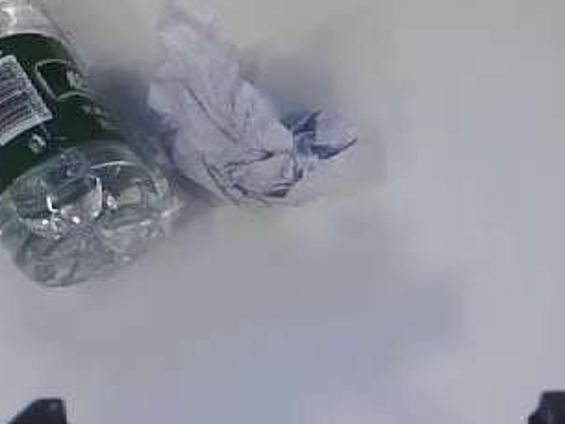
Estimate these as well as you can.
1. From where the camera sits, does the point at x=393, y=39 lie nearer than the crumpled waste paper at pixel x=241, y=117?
no
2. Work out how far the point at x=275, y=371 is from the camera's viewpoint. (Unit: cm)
35.2 centimeters
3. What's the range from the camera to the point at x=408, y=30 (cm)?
38.8 centimeters
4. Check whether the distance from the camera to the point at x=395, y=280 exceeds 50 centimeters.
no
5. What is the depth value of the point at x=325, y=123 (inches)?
14.2 inches
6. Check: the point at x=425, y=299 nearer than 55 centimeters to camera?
yes
